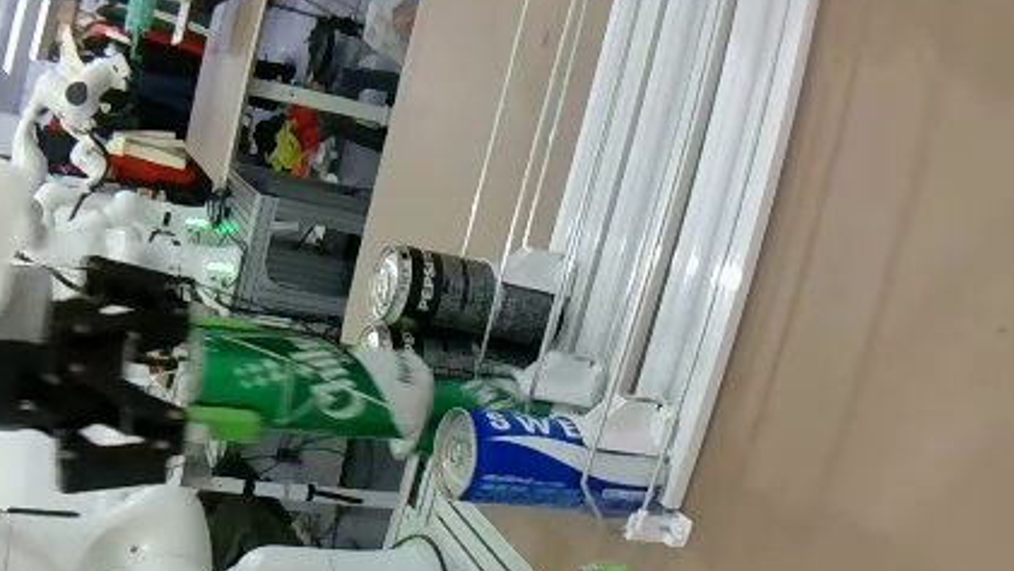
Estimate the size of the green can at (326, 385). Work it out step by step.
Physical size ≈ 13.9 cm
Edges: (189, 380), (432, 389)
Size in the image = √((432 − 189)² + (389 − 380)²) = 243 px
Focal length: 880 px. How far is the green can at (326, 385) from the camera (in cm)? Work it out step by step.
Distance from the camera = focal length × physical size ÷ size in the image = 880 × 13.9 ÷ 243 = 50.3 cm
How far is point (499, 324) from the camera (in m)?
0.616
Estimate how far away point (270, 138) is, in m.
4.149
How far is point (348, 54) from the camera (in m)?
3.800
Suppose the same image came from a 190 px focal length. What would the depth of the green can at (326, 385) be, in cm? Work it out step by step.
Distance from the camera = focal length × physical size ÷ size in the image = 190 × 13.9 ÷ 243 = 10.9 cm
